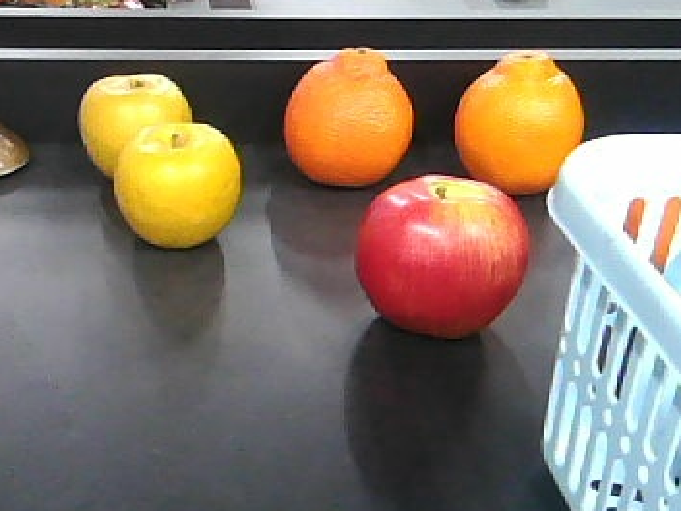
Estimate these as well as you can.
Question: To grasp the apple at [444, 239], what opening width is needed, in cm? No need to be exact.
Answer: Around 9 cm, I'd say.

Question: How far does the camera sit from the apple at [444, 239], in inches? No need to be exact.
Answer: 20 in or so.

